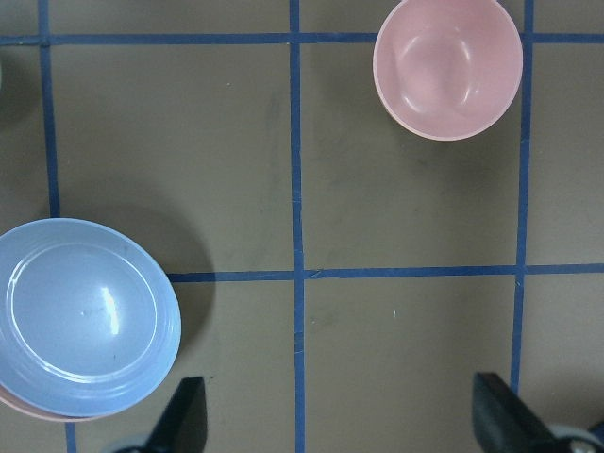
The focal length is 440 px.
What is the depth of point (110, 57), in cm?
43.3
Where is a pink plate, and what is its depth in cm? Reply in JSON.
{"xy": [447, 56], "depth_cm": 44.0}
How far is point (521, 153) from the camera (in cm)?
46.2
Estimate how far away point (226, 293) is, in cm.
46.1
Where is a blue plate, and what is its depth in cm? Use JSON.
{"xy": [91, 315], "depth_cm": 45.3}
